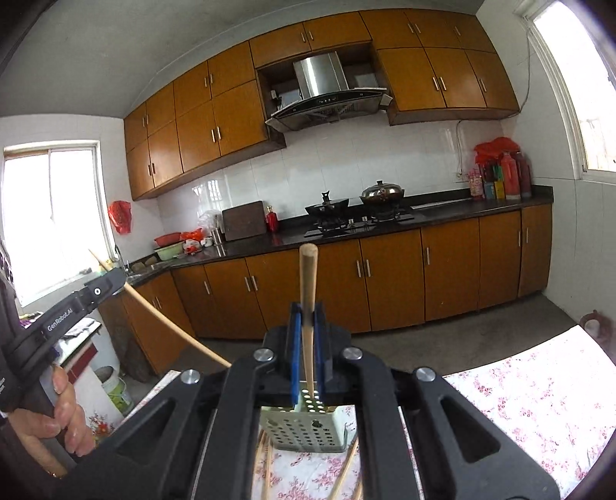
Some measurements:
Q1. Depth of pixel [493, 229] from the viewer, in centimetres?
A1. 117.2

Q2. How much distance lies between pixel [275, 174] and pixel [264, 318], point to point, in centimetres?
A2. 120.4

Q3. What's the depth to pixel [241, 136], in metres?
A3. 1.559

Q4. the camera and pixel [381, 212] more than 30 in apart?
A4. Yes.

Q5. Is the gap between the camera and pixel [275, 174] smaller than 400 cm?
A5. Yes.

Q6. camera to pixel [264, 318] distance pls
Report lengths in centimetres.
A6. 168.6

